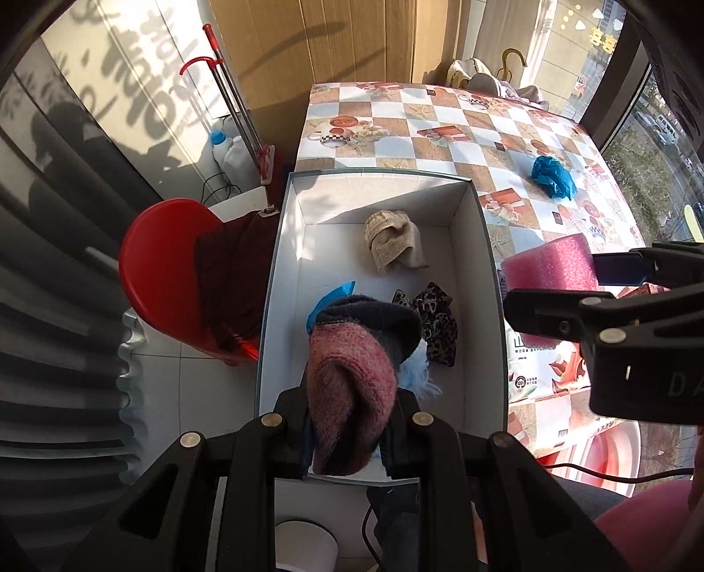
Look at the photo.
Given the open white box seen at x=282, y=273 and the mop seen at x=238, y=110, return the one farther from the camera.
the mop
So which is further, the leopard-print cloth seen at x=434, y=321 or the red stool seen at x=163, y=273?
the red stool
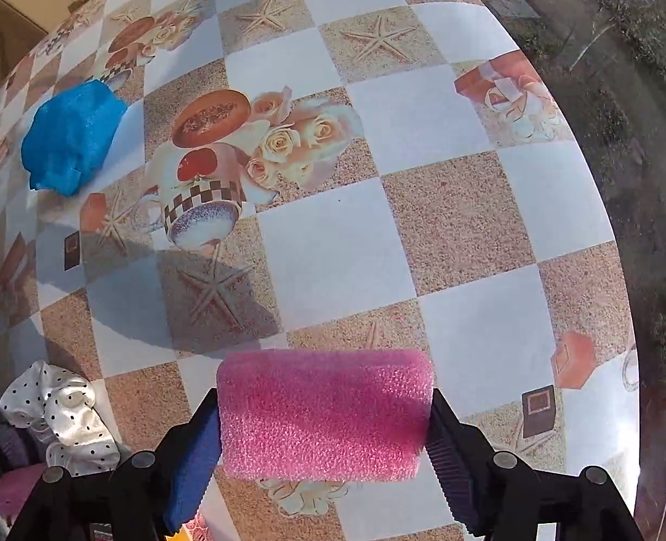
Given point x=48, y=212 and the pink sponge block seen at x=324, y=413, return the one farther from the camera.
point x=48, y=212
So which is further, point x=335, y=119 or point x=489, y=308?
point x=335, y=119
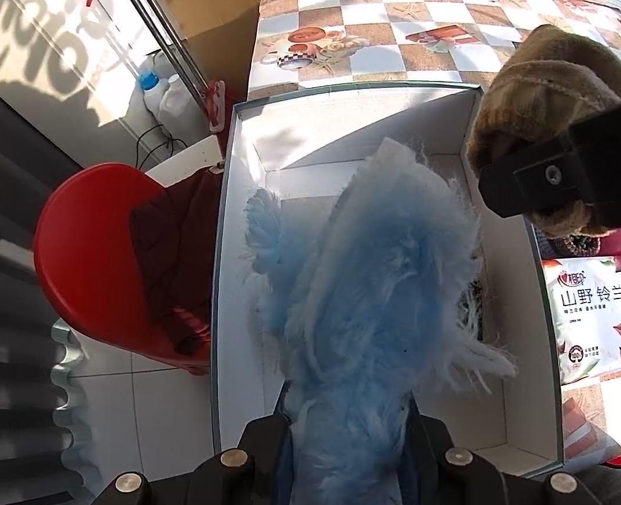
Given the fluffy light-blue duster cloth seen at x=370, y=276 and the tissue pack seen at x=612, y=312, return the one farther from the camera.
the tissue pack
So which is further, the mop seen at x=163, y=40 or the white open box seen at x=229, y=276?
the mop
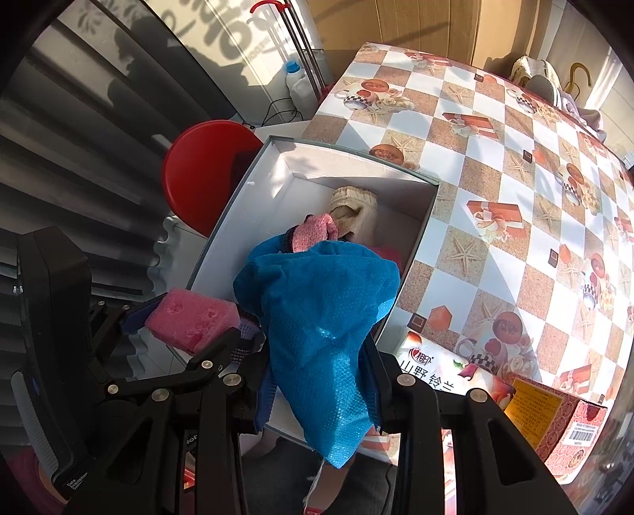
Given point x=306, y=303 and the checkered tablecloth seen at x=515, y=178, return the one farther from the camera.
the checkered tablecloth seen at x=515, y=178
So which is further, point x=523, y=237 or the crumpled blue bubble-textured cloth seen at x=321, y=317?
point x=523, y=237
